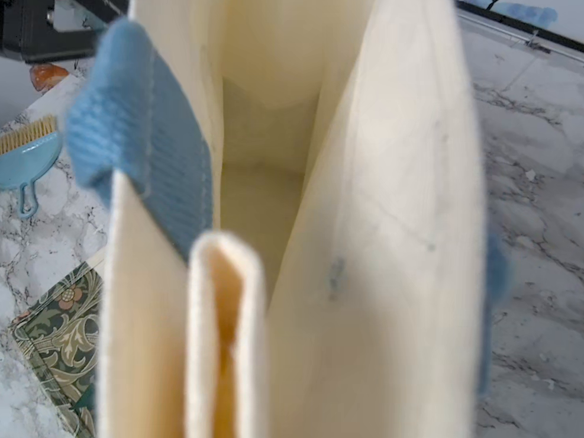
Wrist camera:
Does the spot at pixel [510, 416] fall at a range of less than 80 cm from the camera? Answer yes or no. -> yes
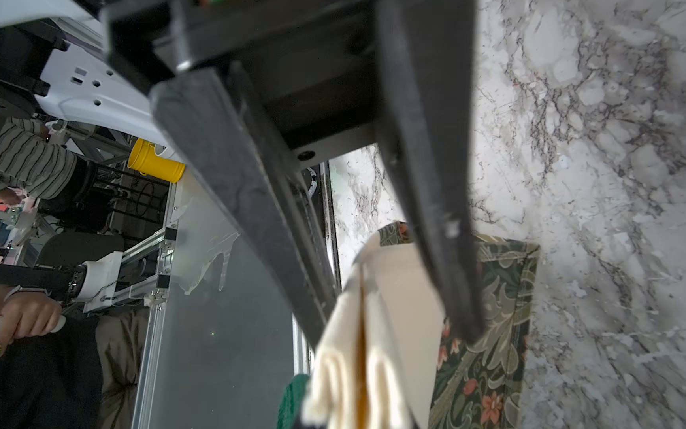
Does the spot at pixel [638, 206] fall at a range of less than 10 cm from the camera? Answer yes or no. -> no
